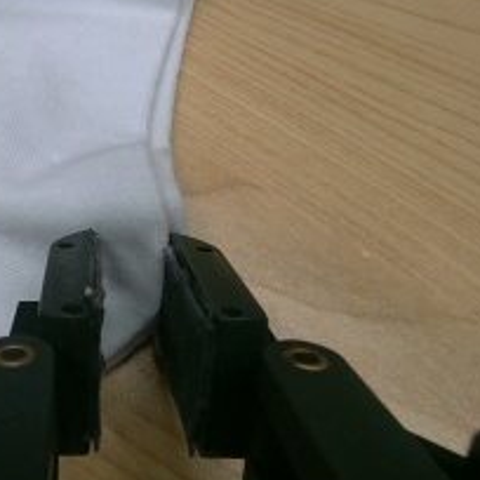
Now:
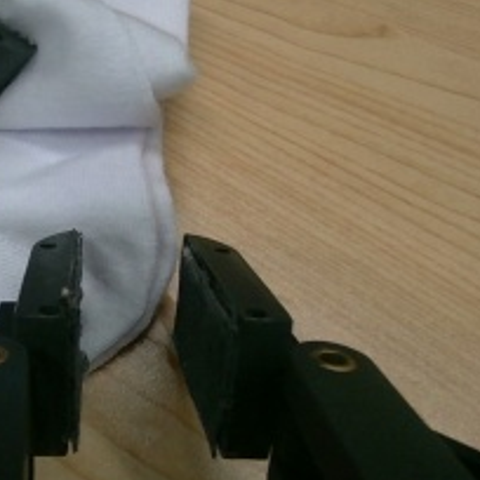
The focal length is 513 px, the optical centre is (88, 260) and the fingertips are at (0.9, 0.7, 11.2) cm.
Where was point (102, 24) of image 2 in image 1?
out of view
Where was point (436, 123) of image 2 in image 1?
[414, 47]
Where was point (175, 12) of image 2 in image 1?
out of view
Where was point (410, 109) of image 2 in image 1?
[390, 33]
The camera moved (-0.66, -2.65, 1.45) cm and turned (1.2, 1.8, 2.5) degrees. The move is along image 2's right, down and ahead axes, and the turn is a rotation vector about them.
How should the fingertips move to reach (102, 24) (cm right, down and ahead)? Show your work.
Match in image 1: out of view, so can't triangulate
Depth ≈ 10.8 cm
Right of the camera = (x − centre x) × depth ÷ focal length = (102 − 88) × 10.8 ÷ 513 = 0.3 cm
Down from the camera = (y − centre y) × depth ÷ focal length = (24 − 260) × 10.8 ÷ 513 = -5.0 cm
From the fingertips = (right, down, depth) − fingertips = (0.3, -5.0, 10.8) − (0.9, 0.7, 11.2) = (-0.6, -5.7, -0.4) cm
Between the fingers? no
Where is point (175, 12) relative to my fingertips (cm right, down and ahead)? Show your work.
Match in image 1: out of view, so can't triangulate
Depth ≈ 13.8 cm
Right of the camera = (x − centre x) × depth ÷ focal length = (175 − 88) × 13.8 ÷ 513 = 2.3 cm
Down from the camera = (y − centre y) × depth ÷ focal length = (12 − 260) × 13.8 ÷ 513 = -6.7 cm
From the fingertips = (right, down, depth) − fingertips = (2.3, -6.7, 13.8) − (0.9, 0.7, 11.2) = (1.4, -7.4, 2.6) cm
Between the fingers? no
